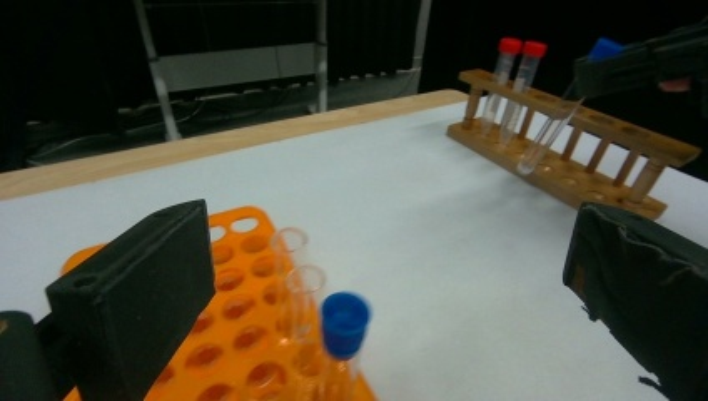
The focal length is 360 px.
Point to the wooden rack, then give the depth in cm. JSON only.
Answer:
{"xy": [576, 164], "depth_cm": 41.3}

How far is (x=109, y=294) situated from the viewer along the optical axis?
0.181 feet

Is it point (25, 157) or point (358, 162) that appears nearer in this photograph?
point (358, 162)

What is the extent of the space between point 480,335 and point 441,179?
194 millimetres

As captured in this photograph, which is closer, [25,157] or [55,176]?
[55,176]

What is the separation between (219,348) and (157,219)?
12.5 centimetres

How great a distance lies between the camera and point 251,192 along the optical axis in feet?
1.188

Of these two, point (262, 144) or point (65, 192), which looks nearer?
point (65, 192)

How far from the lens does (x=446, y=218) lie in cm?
34.7

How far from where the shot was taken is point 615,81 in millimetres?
240

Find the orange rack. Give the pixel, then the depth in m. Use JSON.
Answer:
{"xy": [242, 326], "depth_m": 0.187}

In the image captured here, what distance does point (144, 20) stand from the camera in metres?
1.350

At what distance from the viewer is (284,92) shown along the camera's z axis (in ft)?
7.343

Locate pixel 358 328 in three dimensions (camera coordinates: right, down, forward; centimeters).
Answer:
(0.1, 3.9, 11.3)

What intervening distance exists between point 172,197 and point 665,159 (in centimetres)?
43.5

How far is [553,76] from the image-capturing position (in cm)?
109.1

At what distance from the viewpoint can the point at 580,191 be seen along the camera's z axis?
0.369 metres

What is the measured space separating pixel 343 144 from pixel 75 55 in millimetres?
1411

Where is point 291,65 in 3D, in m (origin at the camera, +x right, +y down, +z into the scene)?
(-0.312, -0.675, 1.803)
